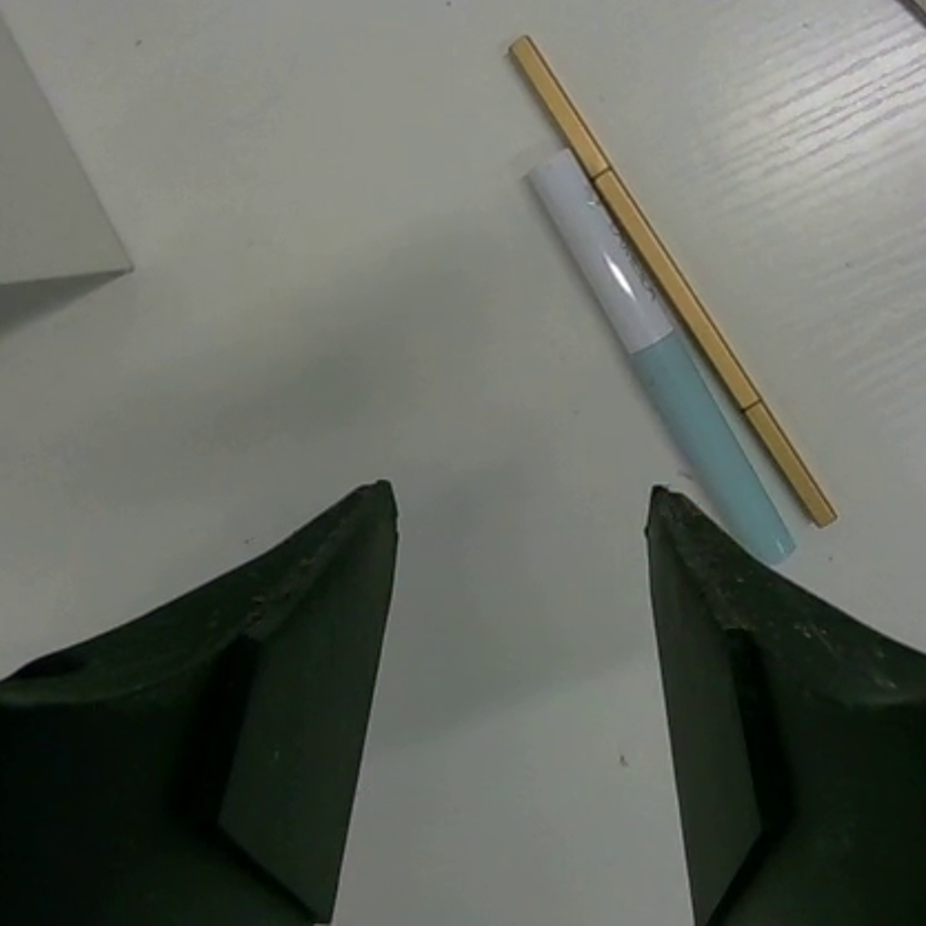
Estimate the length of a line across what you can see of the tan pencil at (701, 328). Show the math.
True span ≈ 15.3 cm
Opposite edges: (516, 40), (827, 523)
Span in the image = sqrt((827 - 516)^2 + (523 - 40)^2) = 574 px
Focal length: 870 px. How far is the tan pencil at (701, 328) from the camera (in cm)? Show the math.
Distance = focal length * true span / span in the image = 870 * 15.3 / 574 = 23.2 cm
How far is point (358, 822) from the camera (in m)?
0.280
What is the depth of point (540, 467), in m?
0.248
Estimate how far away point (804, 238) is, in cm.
22.7
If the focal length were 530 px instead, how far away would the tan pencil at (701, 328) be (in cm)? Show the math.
Distance = focal length * true span / span in the image = 530 * 15.3 / 574 = 14.1 cm
